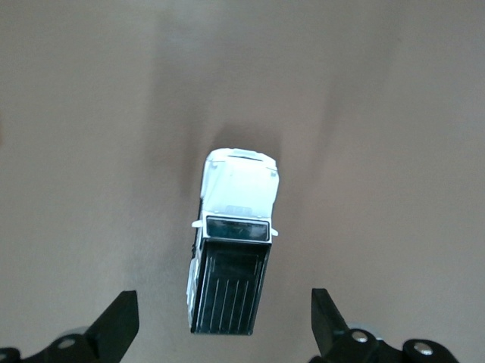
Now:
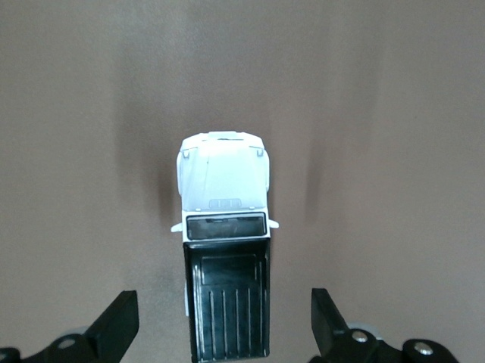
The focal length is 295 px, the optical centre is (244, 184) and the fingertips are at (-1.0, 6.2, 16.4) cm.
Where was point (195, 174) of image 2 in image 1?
[219, 183]
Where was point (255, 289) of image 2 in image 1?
[252, 282]
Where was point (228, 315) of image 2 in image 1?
[227, 299]
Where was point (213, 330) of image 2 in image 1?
[213, 309]
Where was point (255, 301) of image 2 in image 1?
[251, 291]
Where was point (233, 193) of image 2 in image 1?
[247, 203]
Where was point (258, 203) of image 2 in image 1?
[265, 213]
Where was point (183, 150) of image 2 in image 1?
[212, 161]
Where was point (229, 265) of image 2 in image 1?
[236, 260]
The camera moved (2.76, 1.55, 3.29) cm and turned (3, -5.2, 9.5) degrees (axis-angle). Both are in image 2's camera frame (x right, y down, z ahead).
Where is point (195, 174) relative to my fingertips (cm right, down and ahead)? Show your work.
Same point in image 1: (219, 183)
Lens distortion: small
Corrected for the turn = (219, 183) rotated by (-3, 5.2, -9.5) degrees = (247, 200)
Disparity in x = 247 - 195 = 52 px
Pixels from centre = 247 - 244 = 3 px
Depth = (focal length · move right - pixels from centre · move ahead) / disparity = (295 · 2.76 - 3 · 3.29) / 52 = (814.2 - 9.87) / 52 = 804.33 / 52 = 15.5 cm
Right of the camera = (x - centre x) · depth / focal length = (195 - 244) · 15.5 / 295 = -2.6 cm
Down from the camera = (y - centre y) · depth / focal length = (174 - 184) · 15.5 / 295 = -0.5 cm
From the fingertips = (right, down, depth) - fingertips = (-2.6, -0.5, 15.5) - (-1.0, 6.2, 16.4) = (-1.6, -6.7, -0.9) cm
Between the fingers? no
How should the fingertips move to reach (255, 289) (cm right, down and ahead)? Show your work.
Same point in image 1: (252, 282)
Lens distortion: small
Corrected for the turn = (252, 282) rotated by (-3, 5.2, -9.5) degrees = (297, 295)
Disparity in x = 297 - 255 = 42 px
Pixels from centre = 297 - 244 = 53 px
Depth = (focal length · move right - pixels from centre · move ahead) / disparity = (295 · 2.76 - 53 · 3.29) / 42 = (814.2 - 174.37) / 42 = 639.83 / 42 = 15.2 cm
Right of the camera = (x - centre x) · depth / focal length = (255 - 244) · 15.2 / 295 = 0.6 cm
Down from the camera = (y - centre y) · depth / focal length = (289 - 184) · 15.2 / 295 = 5.4 cm
From the fingertips = (right, down, depth) - fingertips = (0.6, 5.4, 15.2) - (-1.0, 6.2, 16.4) = (1.6, -0.8, -1.2) cm
Between the fingers? yes
